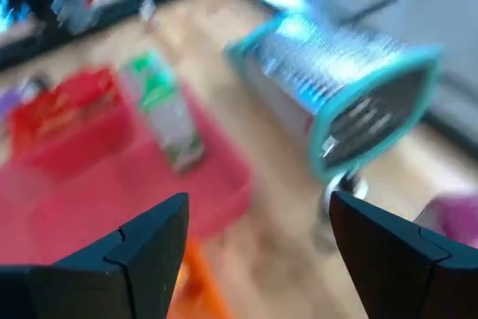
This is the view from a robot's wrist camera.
**Which ways, and how much each, should the gripper shift so its fingertips land on the orange basket at (x=198, y=304)?**
Estimate: 4.8 cm left, 16.8 cm down and 10.7 cm forward.

**In which lateral direction, left or right, does the grater at (x=342, y=80) sit relative to the gripper?**
Right.

**How far in front of the end effector tip, along its axis, is the grater at (x=342, y=80)?**
Approximately 16.6 cm.

**How big a vertical shift, in the end effector's frame, aims the gripper at the grater at (x=342, y=80)?**
The grater at (x=342, y=80) is 3.0 cm up.

